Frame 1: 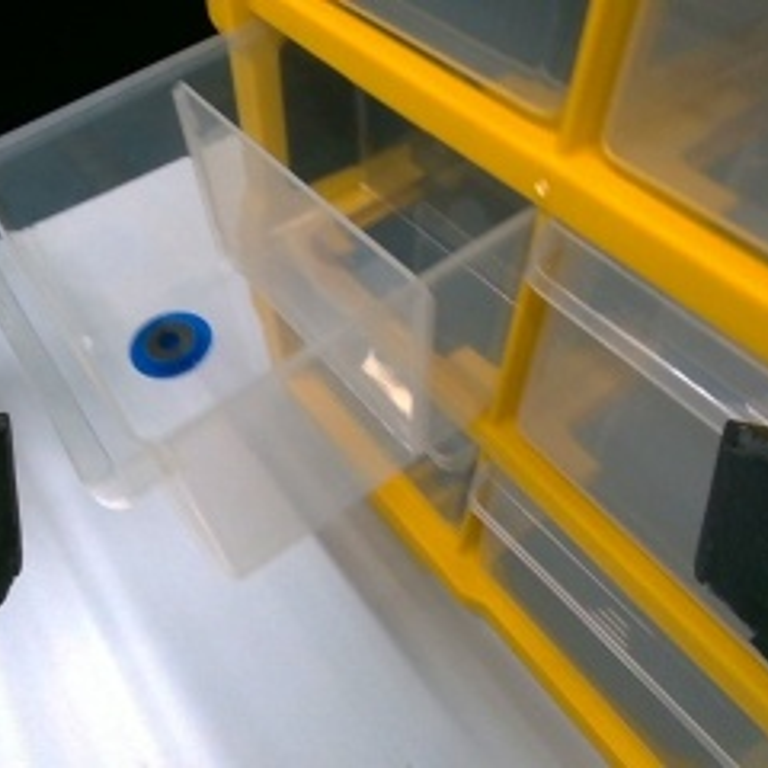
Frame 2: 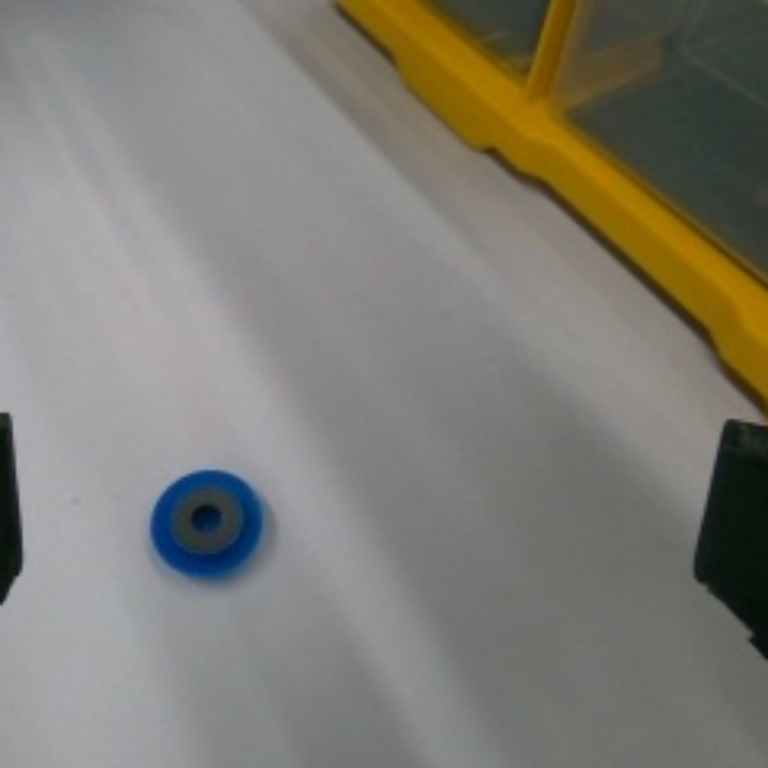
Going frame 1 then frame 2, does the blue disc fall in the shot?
yes
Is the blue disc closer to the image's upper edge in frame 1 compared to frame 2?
yes
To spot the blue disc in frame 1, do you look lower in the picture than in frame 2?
no
